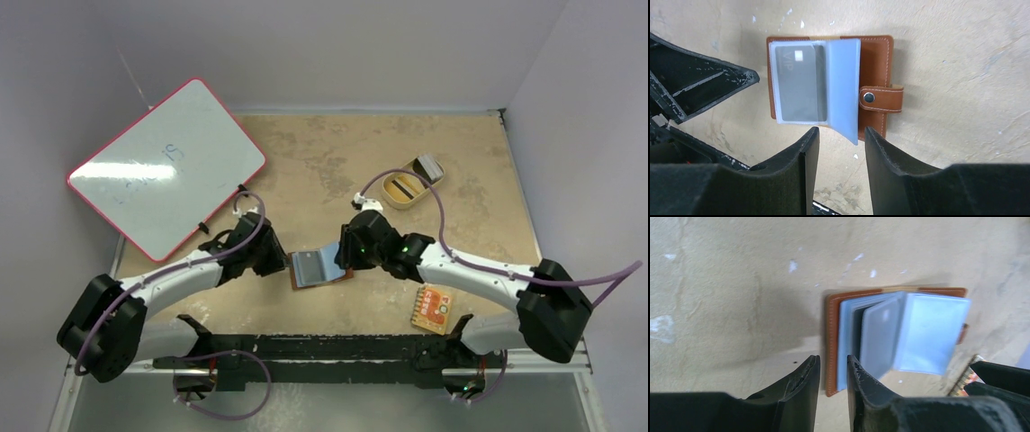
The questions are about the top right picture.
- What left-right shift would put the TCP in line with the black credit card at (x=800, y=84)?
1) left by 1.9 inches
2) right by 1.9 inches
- 1
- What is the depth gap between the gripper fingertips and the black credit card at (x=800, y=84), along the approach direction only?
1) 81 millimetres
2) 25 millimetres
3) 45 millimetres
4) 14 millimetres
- 1
